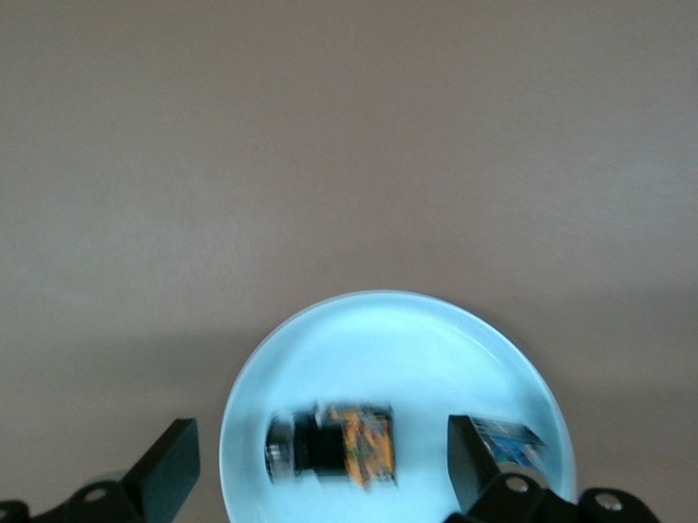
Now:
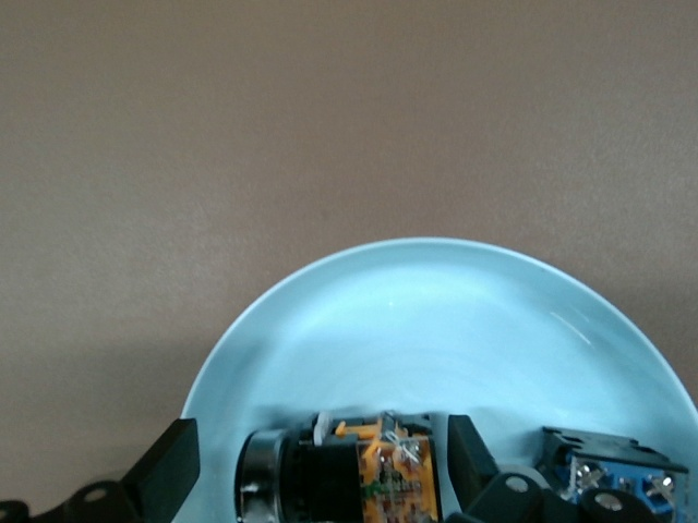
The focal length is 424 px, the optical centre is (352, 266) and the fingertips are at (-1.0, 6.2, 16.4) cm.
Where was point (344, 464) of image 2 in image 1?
[334, 437]
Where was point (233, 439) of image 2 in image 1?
[263, 416]
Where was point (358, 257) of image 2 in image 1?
[347, 302]
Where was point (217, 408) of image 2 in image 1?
[252, 393]
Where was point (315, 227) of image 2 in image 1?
[318, 275]
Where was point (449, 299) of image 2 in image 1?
[408, 329]
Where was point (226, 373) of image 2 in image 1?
[258, 372]
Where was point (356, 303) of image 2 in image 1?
[345, 329]
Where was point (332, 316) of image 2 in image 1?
[329, 337]
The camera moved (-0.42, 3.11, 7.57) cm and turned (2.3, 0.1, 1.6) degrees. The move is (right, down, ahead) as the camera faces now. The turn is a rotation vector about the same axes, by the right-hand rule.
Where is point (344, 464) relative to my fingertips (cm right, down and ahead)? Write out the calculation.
In image 1: (334, 437)
Lens distortion: small
Corrected for the turn = (334, 437) rotated by (-2.3, -0.1, -1.6) degrees = (338, 458)
Parallax in x = 338 - 344 = -6 px, too small to triangulate
Estimated depth ≈ 13.8 cm
Right of the camera = (x - centre x) × depth / focal length = (344 - 352) × 13.8 / 424 = -0.3 cm
Down from the camera = (y - centre y) × depth / focal length = (464 - 266) × 13.8 / 424 = 6.4 cm
From the fingertips = (right, down, depth) - fingertips = (-0.3, 6.4, 13.8) - (-1.0, 6.2, 16.4) = (0.7, 0.2, -2.6) cm
Is that point where the fingertips would close? maybe
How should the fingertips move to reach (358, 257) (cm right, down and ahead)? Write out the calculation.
In image 1: (347, 302)
Lens distortion: small
Corrected for the turn = (347, 302) rotated by (-2.3, -0.1, -1.6) degrees = (347, 319)
Parallax in y = 319 - 257 = 62 px
Pixels from centre = 319 - 266 = 53 px
Depth = (focal length × move down - pixels from centre × move ahead) / parallax = (424 × 3.11 - 53 × 7.57) / 62 = (1318.64 - 401.21) / 62 = 917.43 / 62 = 14.8 cm
Right of the camera = (x - centre x) × depth / focal length = (358 - 352) × 14.8 / 424 = 0.2 cm
Down from the camera = (y - centre y) × depth / focal length = (257 - 266) × 14.8 / 424 = -0.3 cm
From the fingertips = (right, down, depth) - fingertips = (0.2, -0.3, 14.8) - (-1.0, 6.2, 16.4) = (1.2, -6.5, -1.6) cm
Is that point where the fingertips would close? no
